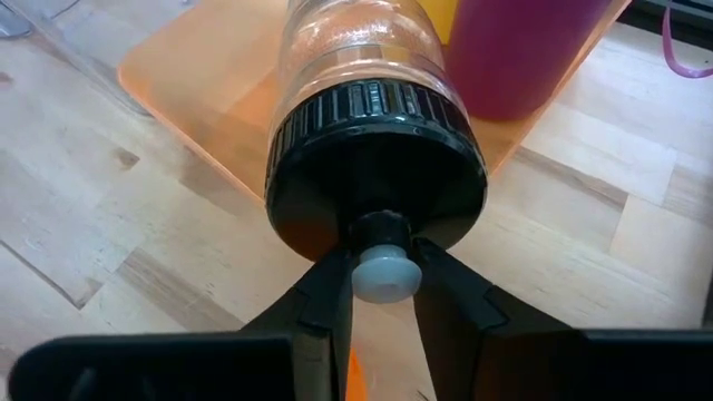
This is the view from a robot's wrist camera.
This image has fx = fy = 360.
What is the depth value of the surface at (x=211, y=286) in centimetres?
=> 20.1
What is the depth value of the surface at (x=457, y=75) in centimetres?
=> 21.9
What is the depth value of the surface at (x=342, y=85) in centimetres?
=> 10.6
What is the depth value of the surface at (x=510, y=285) in centimetres?
=> 19.1
What is the depth value of the surface at (x=20, y=275) in centimetres?
=> 21.0
What is the depth value of the surface at (x=220, y=187) in centimetres?
=> 22.7
How far away from the viewer does the surface at (x=528, y=106) sit in centimetres?
=> 21.9
From the surface at (x=457, y=75), how far is the surface at (x=211, y=286) in centimetres?
=> 18.9
